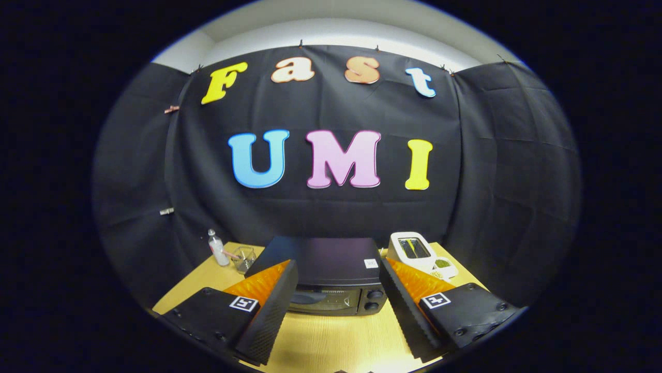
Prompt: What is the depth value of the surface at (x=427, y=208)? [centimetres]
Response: About 89.2 cm

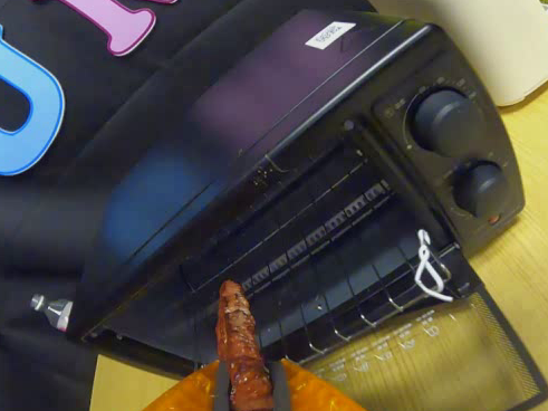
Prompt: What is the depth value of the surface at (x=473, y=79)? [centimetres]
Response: About 15.2 cm

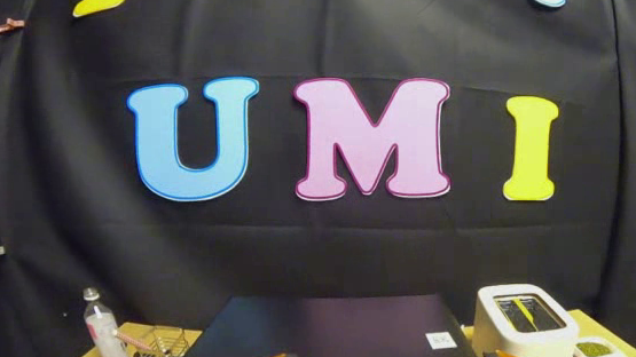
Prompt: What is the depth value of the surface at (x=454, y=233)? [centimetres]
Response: About 85.0 cm

